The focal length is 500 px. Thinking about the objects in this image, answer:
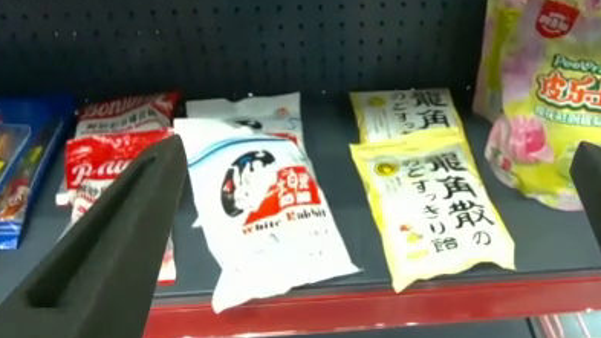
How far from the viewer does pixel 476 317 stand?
1.533 ft

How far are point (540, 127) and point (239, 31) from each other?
1.130 ft

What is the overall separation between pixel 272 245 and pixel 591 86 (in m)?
0.32

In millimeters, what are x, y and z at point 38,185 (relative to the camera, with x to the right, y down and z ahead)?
(-280, 19, 573)

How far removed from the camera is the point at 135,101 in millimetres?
630

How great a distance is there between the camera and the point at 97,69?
629 mm

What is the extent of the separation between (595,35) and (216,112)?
16.08 inches

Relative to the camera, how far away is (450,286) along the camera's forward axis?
0.45 m

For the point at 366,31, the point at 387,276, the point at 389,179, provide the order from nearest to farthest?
1. the point at 387,276
2. the point at 389,179
3. the point at 366,31

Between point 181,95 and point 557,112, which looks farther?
point 181,95

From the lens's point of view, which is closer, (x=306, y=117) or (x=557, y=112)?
(x=557, y=112)

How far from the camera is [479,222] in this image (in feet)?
1.57

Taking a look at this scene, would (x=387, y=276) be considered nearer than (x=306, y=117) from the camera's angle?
Yes

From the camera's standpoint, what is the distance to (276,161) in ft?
1.62

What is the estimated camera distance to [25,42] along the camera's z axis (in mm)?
605

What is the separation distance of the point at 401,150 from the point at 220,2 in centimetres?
25.6

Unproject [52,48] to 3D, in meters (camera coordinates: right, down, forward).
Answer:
(-0.281, -0.137, 0.609)

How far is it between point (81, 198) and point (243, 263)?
0.18m

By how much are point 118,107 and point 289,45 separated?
219mm

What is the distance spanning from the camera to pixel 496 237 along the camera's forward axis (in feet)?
1.54

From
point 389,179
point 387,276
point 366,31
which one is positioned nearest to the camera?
point 387,276

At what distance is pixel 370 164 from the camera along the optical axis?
1.789 feet

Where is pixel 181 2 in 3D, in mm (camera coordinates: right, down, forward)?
(-128, -180, 568)
